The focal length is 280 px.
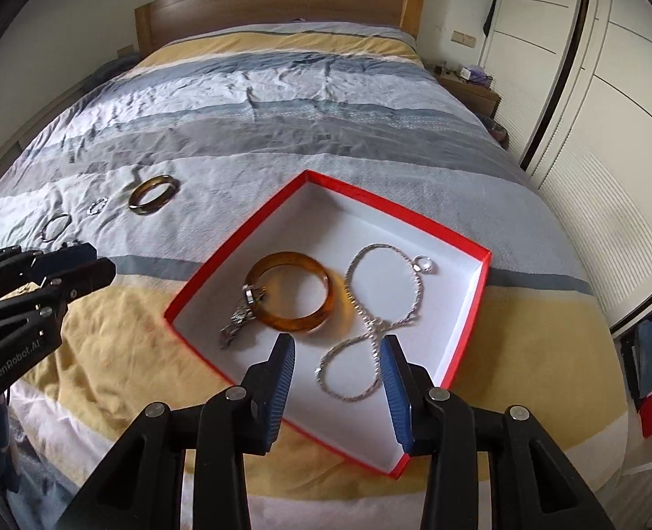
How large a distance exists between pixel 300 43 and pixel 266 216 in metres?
1.205

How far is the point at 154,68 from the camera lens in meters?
0.909

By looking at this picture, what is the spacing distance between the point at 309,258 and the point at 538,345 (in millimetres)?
242

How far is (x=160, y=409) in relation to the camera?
0.203 ft

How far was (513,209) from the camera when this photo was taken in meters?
0.322

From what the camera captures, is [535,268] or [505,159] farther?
[505,159]

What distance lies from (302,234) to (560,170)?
4.014 feet

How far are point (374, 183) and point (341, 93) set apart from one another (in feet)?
1.270

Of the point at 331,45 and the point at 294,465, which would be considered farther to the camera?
the point at 331,45

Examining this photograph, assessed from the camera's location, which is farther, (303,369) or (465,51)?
(465,51)

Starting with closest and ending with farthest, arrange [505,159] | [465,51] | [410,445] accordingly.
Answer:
[410,445], [505,159], [465,51]

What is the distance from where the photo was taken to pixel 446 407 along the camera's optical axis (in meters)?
0.067

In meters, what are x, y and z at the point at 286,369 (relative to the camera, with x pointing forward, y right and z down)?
(0.096, -0.015, 0.038)

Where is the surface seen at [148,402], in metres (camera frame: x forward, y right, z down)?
(0.169, -0.146, 0.110)

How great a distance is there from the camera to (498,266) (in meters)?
0.257

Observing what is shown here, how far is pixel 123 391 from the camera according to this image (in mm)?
170

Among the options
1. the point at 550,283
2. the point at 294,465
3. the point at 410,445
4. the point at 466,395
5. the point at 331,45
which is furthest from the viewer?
the point at 331,45

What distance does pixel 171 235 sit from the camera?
0.885 ft

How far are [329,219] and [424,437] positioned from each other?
0.245m

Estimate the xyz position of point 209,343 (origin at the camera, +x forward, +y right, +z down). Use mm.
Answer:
(208, -97, 65)

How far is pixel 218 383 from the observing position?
0.619ft

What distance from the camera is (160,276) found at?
0.240 meters

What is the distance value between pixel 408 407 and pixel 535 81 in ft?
5.169
